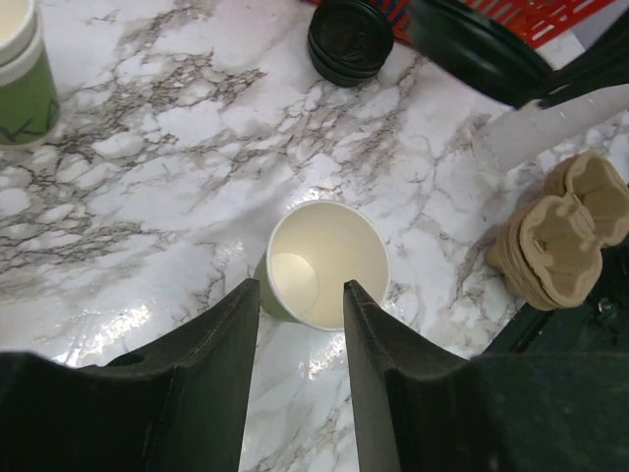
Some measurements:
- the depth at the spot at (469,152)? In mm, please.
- 483 millimetres.
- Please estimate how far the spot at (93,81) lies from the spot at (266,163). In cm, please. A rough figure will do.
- 17 centimetres.
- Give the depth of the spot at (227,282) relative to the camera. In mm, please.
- 336 millimetres.
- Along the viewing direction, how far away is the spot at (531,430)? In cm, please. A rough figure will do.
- 3 centimetres.
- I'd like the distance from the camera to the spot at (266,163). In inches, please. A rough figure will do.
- 15 inches.
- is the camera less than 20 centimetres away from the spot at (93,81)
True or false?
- False.
